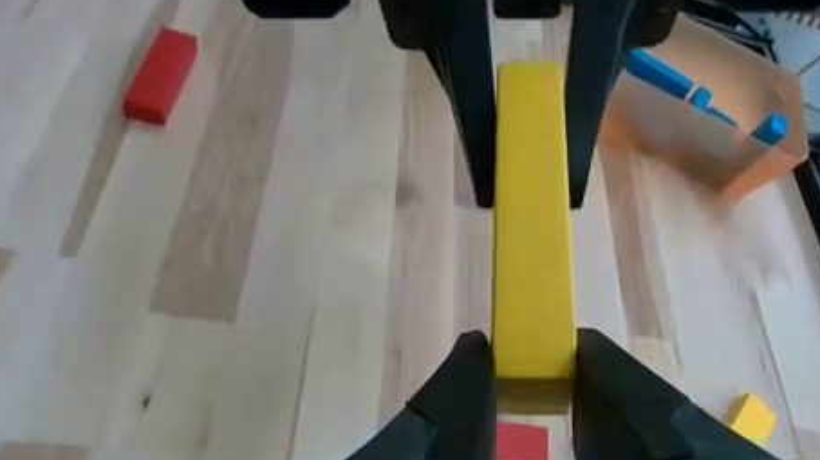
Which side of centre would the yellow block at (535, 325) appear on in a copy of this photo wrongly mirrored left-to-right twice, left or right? Right
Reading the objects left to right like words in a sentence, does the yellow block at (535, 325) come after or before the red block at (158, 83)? After
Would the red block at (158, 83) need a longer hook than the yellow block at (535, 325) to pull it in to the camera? Yes
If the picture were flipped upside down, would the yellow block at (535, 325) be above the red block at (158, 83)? Yes
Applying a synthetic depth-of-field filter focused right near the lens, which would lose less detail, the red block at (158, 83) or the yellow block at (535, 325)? The yellow block
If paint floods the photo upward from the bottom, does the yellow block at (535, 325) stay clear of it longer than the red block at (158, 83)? No
